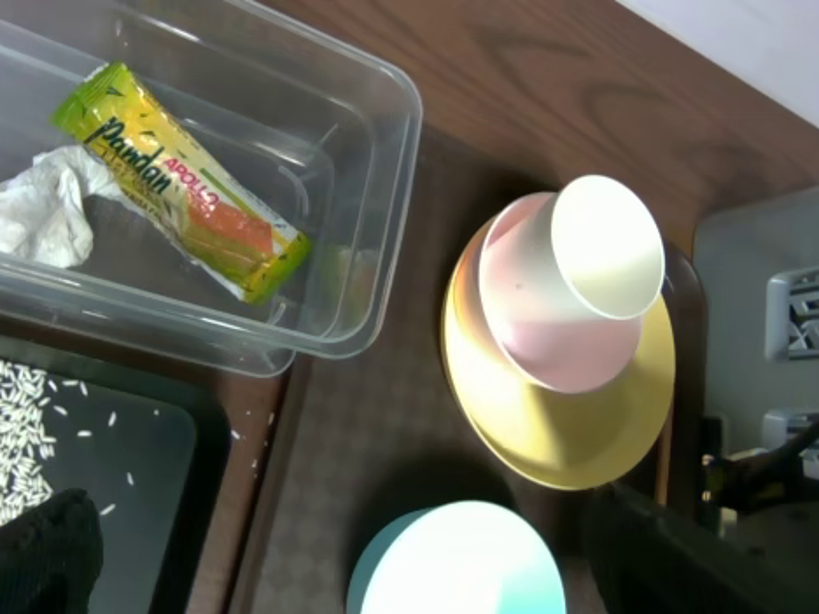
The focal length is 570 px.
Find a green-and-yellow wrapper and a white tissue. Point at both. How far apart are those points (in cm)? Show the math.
Green-and-yellow wrapper: pixel (200, 207), depth ≈ 28.9 cm
White tissue: pixel (28, 224), depth ≈ 24.7 cm
Difference in the image plane ≈ 6.7 cm
Depth difference = 28.9 - 24.7 = 4.2 cm
Distance = sqrt(difference in the image plane^2 + depth difference^2) = sqrt(6.7^2 + 4.2^2) = 7.9 cm
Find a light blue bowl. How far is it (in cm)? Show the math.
Pixel: (457, 569)
Opposite edges: (357, 565), (555, 565)
Size in the image = 555 - 357 = 198 px
Actual size ≈ 11.0 cm
Depth = focal length * actual size / size in the image = 570 * 11.0 / 198 = 31.7 cm
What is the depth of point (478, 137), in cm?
39.0
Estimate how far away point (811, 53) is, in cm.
47.3
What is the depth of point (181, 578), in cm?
27.5
